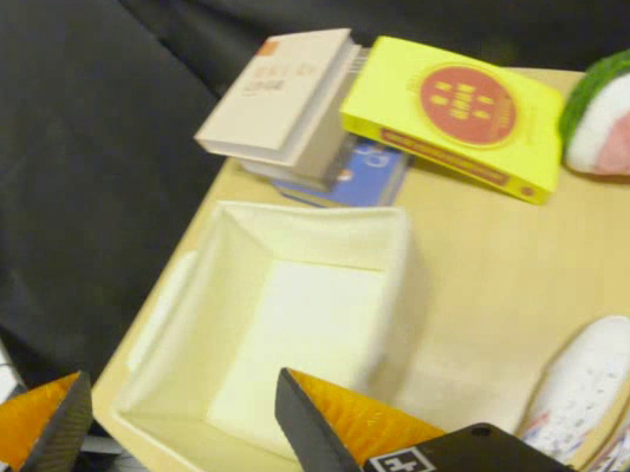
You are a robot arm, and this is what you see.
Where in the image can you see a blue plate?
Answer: Not in this picture
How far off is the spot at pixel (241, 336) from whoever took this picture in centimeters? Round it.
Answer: 44 cm
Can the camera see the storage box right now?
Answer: Yes
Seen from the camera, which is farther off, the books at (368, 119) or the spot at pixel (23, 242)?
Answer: The spot at pixel (23, 242)
